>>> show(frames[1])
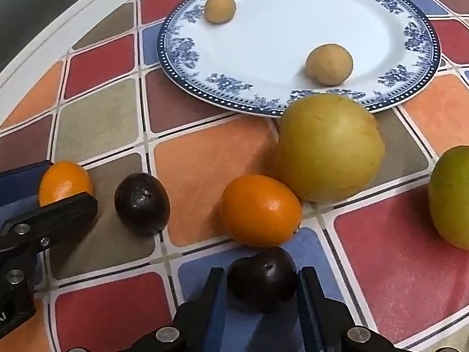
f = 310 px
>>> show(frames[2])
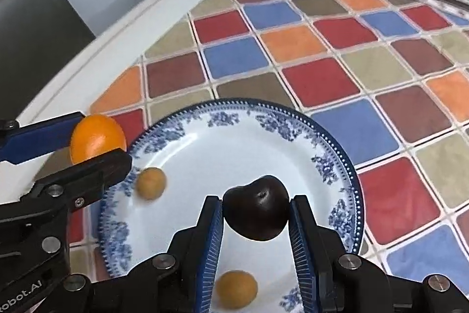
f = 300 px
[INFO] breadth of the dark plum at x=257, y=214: 2.7 centimeters.
